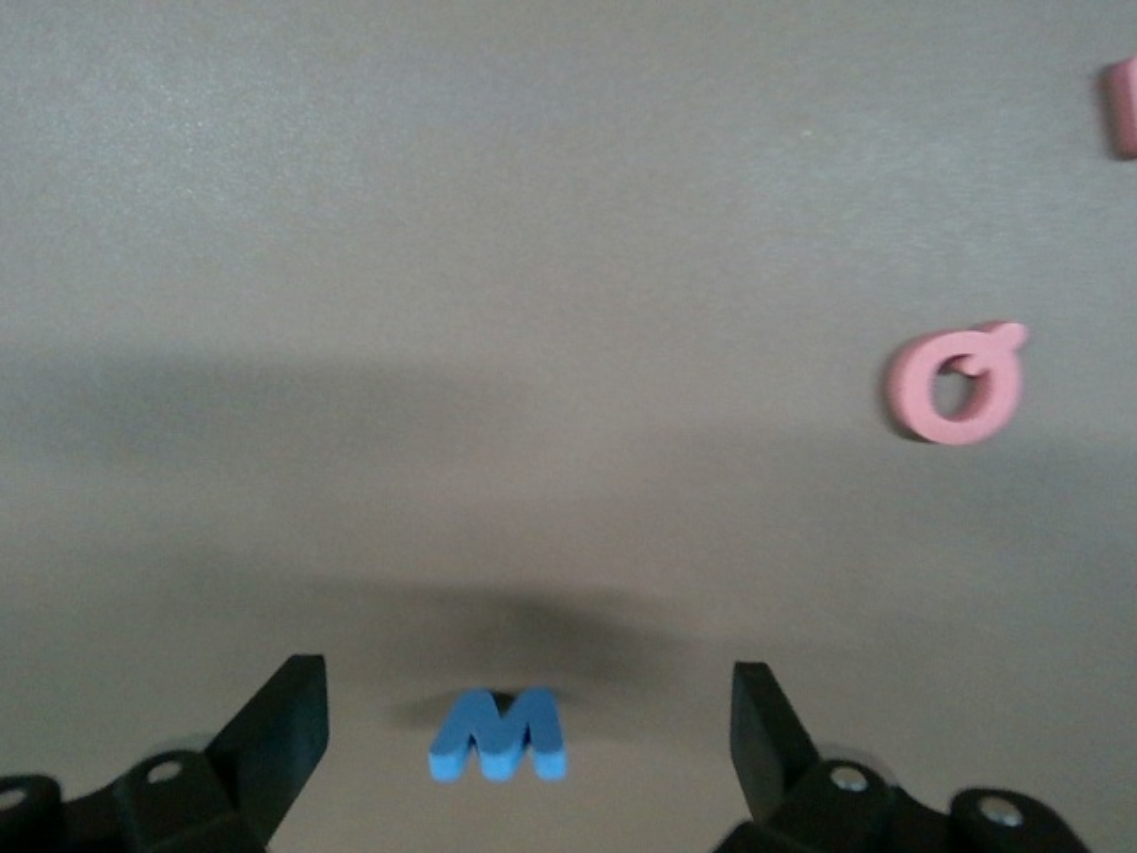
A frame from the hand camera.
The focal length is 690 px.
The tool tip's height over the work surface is 4.8 cm.
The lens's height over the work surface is 19.7 cm.
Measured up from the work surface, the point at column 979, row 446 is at 0.0 cm.
